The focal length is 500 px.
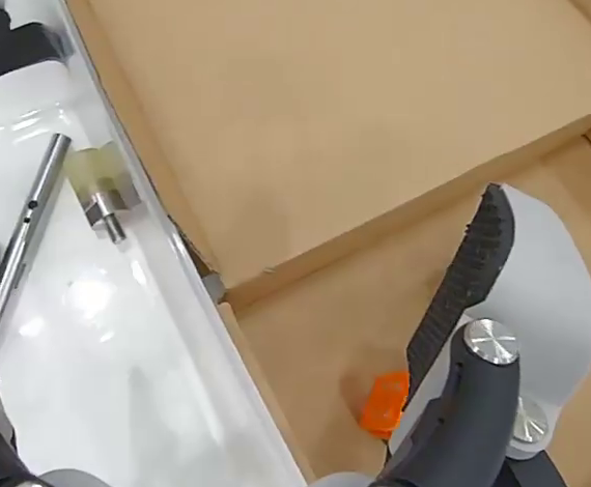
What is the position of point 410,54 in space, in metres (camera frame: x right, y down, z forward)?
(0.068, -0.114, 0.305)

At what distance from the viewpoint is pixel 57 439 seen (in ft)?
0.880

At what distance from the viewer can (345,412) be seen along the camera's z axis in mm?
303

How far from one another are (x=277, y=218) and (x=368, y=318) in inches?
3.93

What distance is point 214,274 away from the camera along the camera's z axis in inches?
9.43

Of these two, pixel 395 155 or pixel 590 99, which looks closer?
pixel 395 155

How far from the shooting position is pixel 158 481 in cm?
27.4

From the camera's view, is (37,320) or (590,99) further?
(590,99)

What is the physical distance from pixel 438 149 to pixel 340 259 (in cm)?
9.1

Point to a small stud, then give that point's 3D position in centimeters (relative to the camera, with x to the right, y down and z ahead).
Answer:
(104,190), at (-11.6, -2.9, 28.4)

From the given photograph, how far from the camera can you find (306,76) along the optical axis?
0.288 metres

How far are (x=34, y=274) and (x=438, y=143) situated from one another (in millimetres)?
247

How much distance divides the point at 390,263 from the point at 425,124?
91 millimetres

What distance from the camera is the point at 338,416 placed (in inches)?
11.86

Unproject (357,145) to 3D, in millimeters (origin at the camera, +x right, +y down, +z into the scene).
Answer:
(31, -52, 279)

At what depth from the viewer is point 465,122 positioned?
29.4 cm

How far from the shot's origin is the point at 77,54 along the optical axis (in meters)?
0.223

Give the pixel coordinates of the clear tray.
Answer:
(135, 355)

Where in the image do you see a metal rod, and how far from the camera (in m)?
(31, 215), 0.283 m
